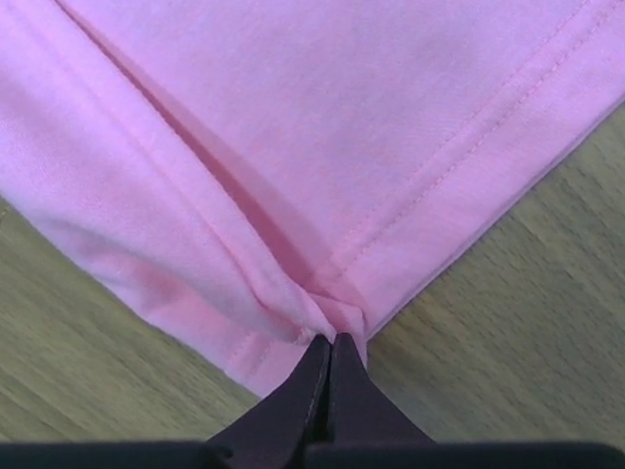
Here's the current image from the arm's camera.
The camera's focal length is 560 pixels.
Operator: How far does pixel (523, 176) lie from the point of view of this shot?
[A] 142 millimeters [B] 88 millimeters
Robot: A
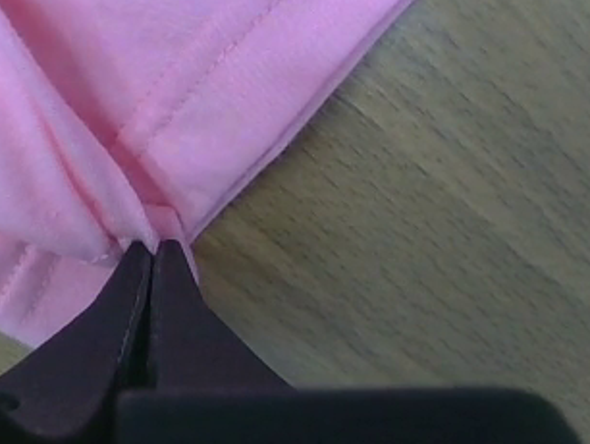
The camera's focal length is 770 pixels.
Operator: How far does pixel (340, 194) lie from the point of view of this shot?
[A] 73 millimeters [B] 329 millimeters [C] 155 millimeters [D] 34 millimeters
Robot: C
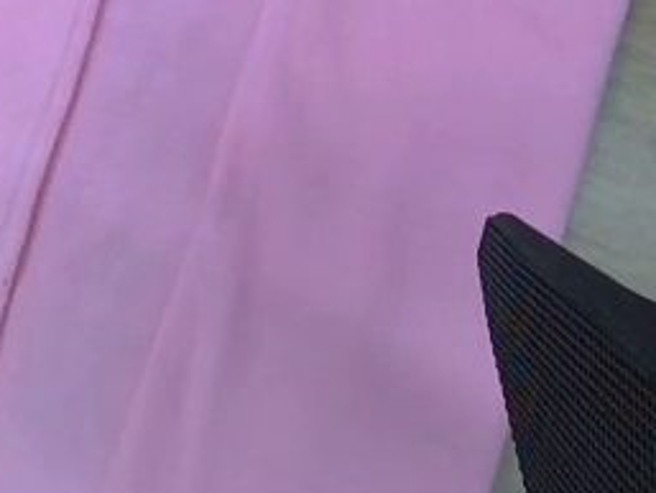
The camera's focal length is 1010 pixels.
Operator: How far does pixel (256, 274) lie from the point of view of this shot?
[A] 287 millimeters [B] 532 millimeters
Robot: A
